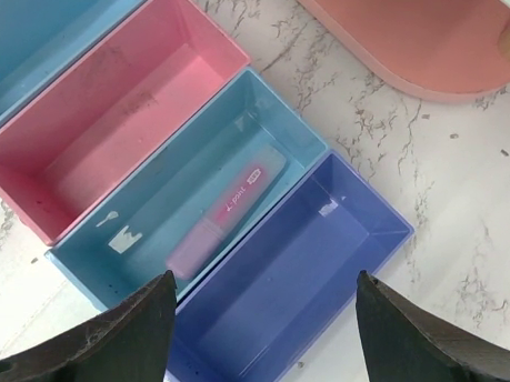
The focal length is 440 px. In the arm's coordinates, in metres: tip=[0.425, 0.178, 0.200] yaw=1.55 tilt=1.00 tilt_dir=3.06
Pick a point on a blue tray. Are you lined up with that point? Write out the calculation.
Blue tray: at (251, 319)
Where the gripper would land if it went straight down: (242, 284)
Offset right in the image ≈ 0.007 m
Offset up in the image ≈ -0.025 m
Image right, in the arm's axes = (cos(yaw), sin(yaw)) = (cos(1.55), sin(1.55)) = (0.021, 1.000)
Image up, in the arm's axes = (-sin(yaw), cos(yaw)) = (-1.000, 0.021)
Move = offset right × image right + offset up × image up = 0.007 × (0.021, 1.000) + (-0.025) × (-1.000, 0.021) = (0.025, 0.006) m
Goal = tip + move = (0.425, 0.178) + (0.025, 0.006) = (0.450, 0.184) m
Length of the move = √(0.025² + 0.006²) = 0.026 m
Lined up (within 0.02 m)? 0.026 ≥ 0.02, so no
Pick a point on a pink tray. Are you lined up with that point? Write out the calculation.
Pink tray: at (83, 136)
Where the gripper would land if it went straight down: (242, 284)
Offset right in the image ≈ -0.120 m
Offset up in the image ≈ 0.112 m
Image right, in the arm's axes = (cos(yaw), sin(yaw)) = (cos(1.55), sin(1.55)) = (0.021, 1.000)
Image up, in the arm's axes = (-sin(yaw), cos(yaw)) = (-1.000, 0.021)
Move = offset right × image right + offset up × image up = -0.120 × (0.021, 1.000) + 0.112 × (-1.000, 0.021) = (-0.115, -0.118) m
Goal = tip + move = (0.425, 0.178) + (-0.115, -0.118) = (0.310, 0.060) m
Length of the move = √((-0.115)² + (-0.118)²) = 0.165 m
Lined up (within 0.02 m)? 0.165 ≥ 0.02, so no
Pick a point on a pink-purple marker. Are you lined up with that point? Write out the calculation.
Pink-purple marker: at (253, 180)
Where the gripper would land if it went straight down: (242, 284)
Offset right in the image ≈ 0.007 m
Offset up in the image ≈ 0.076 m
Image right, in the arm's axes = (cos(yaw), sin(yaw)) = (cos(1.55), sin(1.55)) = (0.021, 1.000)
Image up, in the arm's axes = (-sin(yaw), cos(yaw)) = (-1.000, 0.021)
Move = offset right × image right + offset up × image up = 0.007 × (0.021, 1.000) + 0.076 × (-1.000, 0.021) = (-0.076, 0.009) m
Goal = tip + move = (0.425, 0.178) + (-0.076, 0.009) = (0.349, 0.187) m
Length of the move = √((-0.076)² + 0.009²) = 0.077 m
Lined up (within 0.02 m)? 0.077 ≥ 0.02, so no
